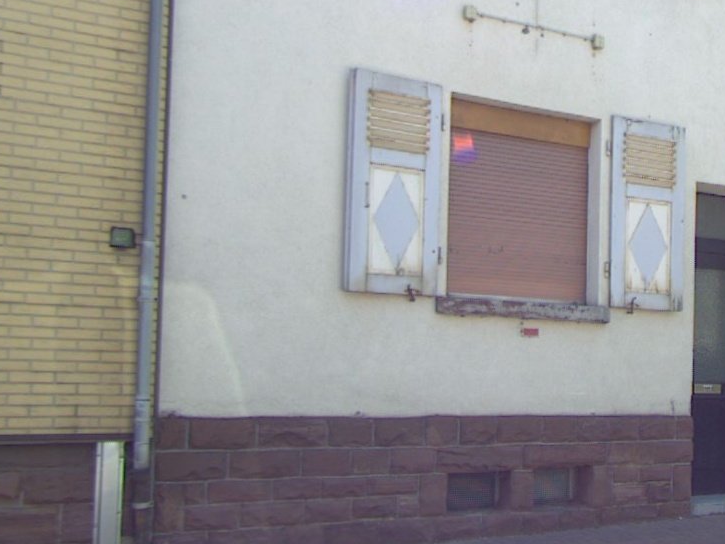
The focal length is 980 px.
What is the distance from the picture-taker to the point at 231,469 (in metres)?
6.28

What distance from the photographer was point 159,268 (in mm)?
6271

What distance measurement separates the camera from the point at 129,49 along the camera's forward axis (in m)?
6.19

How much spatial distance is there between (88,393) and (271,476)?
3.97ft

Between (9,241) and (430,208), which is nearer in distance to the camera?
(9,241)

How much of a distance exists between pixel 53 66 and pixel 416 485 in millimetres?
3341

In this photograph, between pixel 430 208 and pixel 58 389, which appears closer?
pixel 58 389

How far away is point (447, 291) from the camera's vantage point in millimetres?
7098

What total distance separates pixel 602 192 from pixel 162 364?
11.5 ft

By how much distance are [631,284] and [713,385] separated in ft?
4.99

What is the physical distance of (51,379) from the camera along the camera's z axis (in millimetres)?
5888

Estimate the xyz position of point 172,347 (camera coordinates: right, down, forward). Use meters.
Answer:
(-1.13, 0.45, 6.23)

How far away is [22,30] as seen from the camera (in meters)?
5.93

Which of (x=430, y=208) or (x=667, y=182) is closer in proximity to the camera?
(x=430, y=208)

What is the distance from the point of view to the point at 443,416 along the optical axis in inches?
268

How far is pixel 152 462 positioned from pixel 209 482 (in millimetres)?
360

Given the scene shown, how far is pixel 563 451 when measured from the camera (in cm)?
714

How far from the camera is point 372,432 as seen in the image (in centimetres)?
659

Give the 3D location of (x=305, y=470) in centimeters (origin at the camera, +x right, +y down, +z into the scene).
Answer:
(-35, 124, 645)

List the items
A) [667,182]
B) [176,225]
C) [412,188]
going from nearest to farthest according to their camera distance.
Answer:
[176,225]
[412,188]
[667,182]

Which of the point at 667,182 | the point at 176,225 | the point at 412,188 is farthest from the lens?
the point at 667,182

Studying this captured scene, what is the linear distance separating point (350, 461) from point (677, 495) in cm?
280

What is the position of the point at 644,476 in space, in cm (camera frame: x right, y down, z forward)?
(221, 154, 744)
